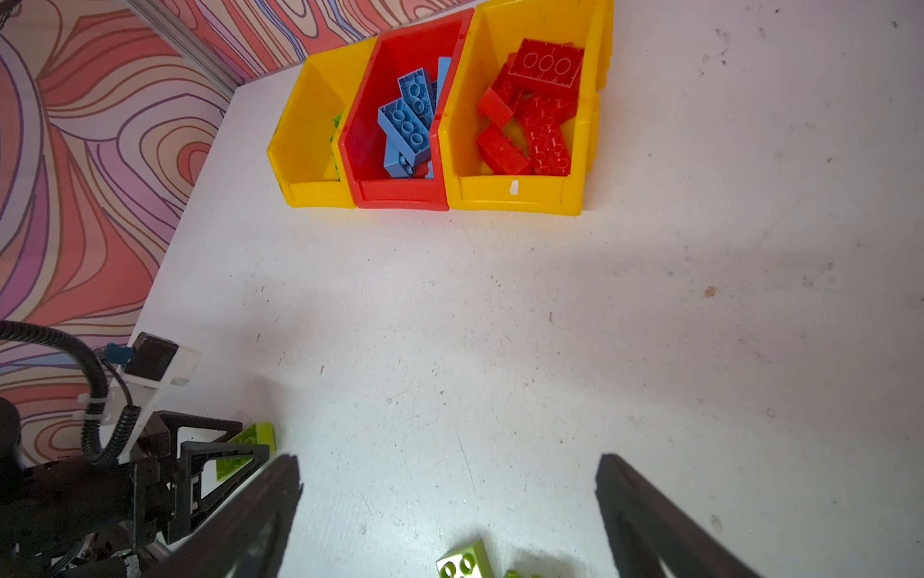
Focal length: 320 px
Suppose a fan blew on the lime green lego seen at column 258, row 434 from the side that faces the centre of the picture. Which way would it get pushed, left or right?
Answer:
left
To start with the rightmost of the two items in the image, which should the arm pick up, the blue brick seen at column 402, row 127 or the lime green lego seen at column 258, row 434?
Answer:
the blue brick
